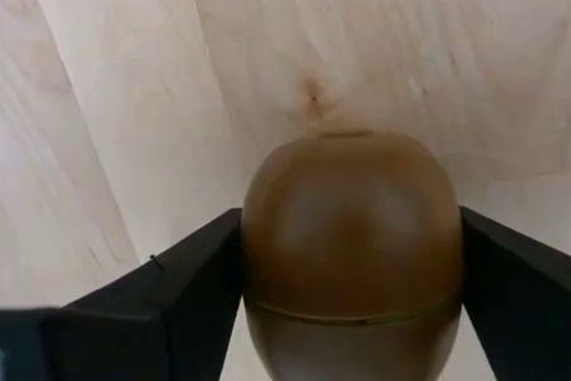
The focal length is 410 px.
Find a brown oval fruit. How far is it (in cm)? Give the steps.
Position in the image: (353, 236)
Opposite edges: (245, 256), (462, 256)
Span in the image = 462 - 245 = 217 px
Real span ≈ 4.5 cm
Distance from the camera = focal length · real span / span in the image = 410 · 4.5 / 217 = 8.5 cm
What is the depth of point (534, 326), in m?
0.070
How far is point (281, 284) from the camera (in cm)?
7.9
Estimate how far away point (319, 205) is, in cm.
7.9
